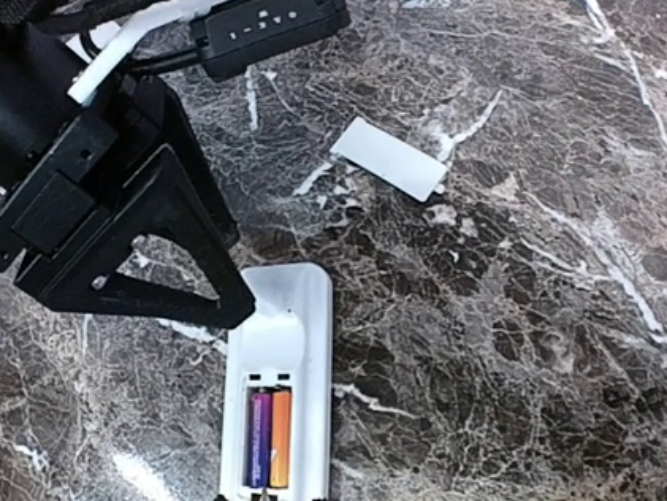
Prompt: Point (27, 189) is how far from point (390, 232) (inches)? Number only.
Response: 6.9

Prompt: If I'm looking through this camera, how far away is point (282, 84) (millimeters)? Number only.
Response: 323

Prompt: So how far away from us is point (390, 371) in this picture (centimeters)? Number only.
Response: 24.5

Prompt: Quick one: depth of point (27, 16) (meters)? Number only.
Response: 0.136

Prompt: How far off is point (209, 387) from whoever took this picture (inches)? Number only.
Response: 10.3

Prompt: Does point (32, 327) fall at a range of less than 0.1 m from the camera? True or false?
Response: false

